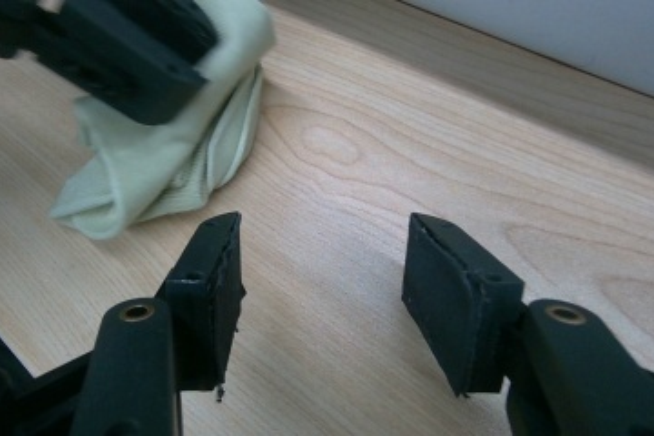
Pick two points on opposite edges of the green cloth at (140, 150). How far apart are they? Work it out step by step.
Real size ≈ 10.5 cm
Endpoints: (55, 219), (272, 45)
Size in pixels = sqrt((272 - 55)^2 + (219 - 45)^2) = 278 px
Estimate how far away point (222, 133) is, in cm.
14.2
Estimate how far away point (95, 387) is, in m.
0.051
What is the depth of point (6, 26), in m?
0.093
